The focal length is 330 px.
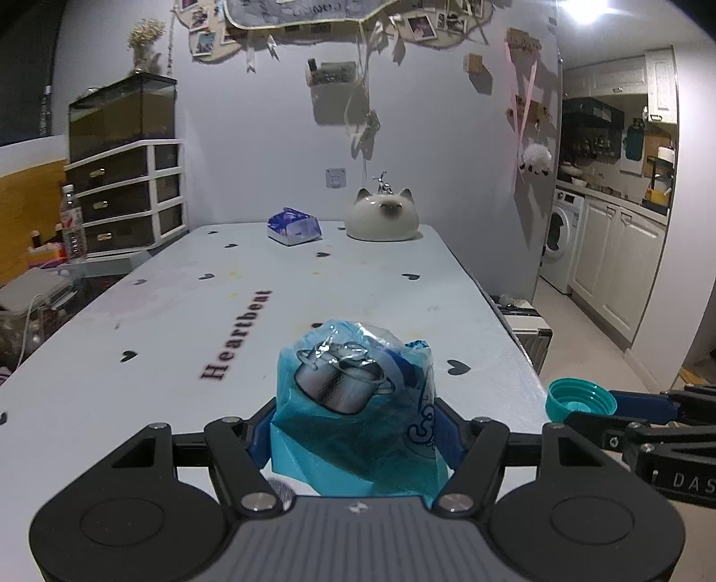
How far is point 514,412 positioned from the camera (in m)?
0.29

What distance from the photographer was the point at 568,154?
245.0 centimetres

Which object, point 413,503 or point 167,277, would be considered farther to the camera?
point 167,277

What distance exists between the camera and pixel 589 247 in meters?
1.97

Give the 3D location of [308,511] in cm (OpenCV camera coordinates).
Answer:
(-1.0, 3.6, 5.8)

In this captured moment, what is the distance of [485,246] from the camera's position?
947mm

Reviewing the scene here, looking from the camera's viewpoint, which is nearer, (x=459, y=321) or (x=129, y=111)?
(x=459, y=321)

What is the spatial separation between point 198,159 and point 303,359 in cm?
97.7

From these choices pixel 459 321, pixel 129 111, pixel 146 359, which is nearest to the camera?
pixel 146 359

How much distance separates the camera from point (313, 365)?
12.8 cm

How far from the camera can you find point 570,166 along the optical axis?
7.412ft

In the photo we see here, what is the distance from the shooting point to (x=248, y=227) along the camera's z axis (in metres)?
0.87

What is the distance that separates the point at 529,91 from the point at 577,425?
38.56 inches

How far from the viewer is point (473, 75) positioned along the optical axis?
69.4 centimetres

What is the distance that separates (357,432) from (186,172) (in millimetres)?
1027

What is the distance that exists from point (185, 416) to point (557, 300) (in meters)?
2.68

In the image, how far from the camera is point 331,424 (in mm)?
119

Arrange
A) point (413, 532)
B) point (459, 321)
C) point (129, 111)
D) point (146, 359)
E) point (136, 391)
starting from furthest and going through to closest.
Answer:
point (129, 111) > point (459, 321) > point (146, 359) > point (136, 391) > point (413, 532)

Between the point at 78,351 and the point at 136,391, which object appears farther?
the point at 78,351

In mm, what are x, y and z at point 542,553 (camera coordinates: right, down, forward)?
(31, 39, 41)

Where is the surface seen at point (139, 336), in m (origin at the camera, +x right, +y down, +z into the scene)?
(-0.295, 0.014, 0.384)

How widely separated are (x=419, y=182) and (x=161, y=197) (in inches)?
28.23

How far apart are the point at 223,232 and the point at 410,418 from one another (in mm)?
869
